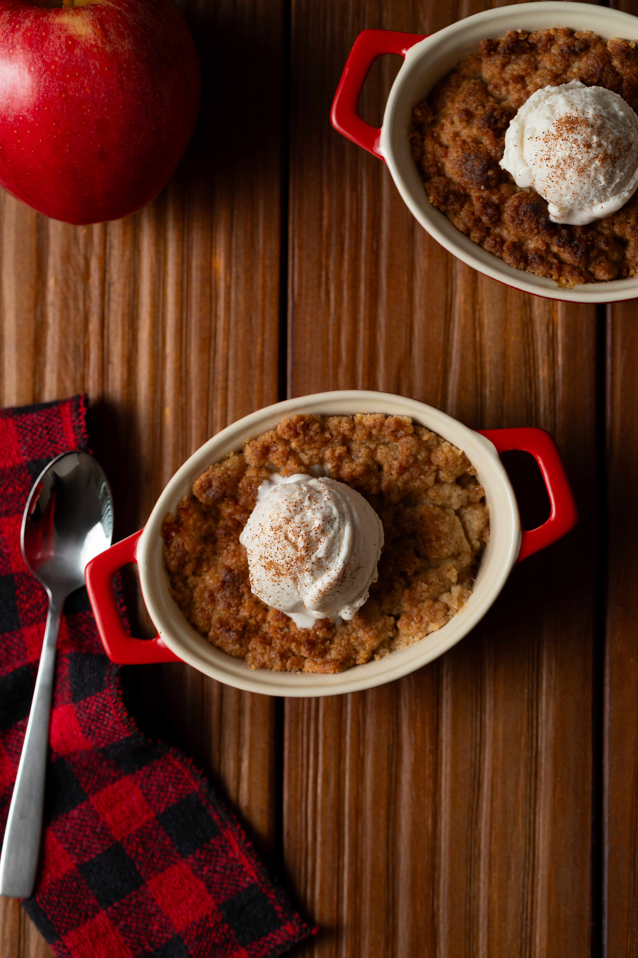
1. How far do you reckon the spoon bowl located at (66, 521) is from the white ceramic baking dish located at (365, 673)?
0.13 metres
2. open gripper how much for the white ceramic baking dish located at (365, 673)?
0.10 metres
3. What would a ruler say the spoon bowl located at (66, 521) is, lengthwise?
0.05 metres
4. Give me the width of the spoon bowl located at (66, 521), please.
0.03 metres
